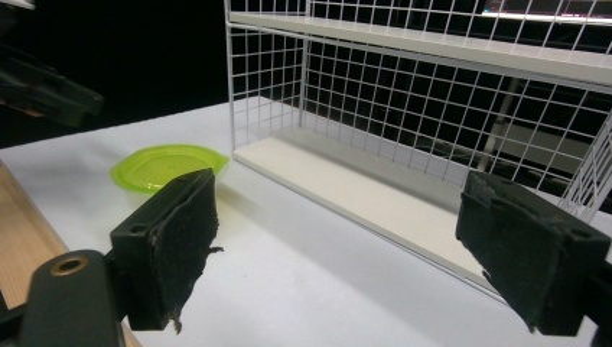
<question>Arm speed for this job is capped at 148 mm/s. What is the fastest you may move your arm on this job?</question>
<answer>148 mm/s</answer>
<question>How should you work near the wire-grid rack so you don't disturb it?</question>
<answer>Move slowly and keep your gripper from catching on the thin wires.</answer>
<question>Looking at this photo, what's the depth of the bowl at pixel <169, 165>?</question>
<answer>roughly 32.3 cm</answer>
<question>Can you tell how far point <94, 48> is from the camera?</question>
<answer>roughly 69.3 cm</answer>
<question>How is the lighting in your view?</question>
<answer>The tabletop is brightly lit, while the background is very dark.</answer>
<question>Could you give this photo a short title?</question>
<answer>Tabletop beside a wire shelf</answer>
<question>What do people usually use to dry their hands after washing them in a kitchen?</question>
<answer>A towel</answer>
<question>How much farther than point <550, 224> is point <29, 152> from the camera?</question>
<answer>roughly 37.9 cm</answer>
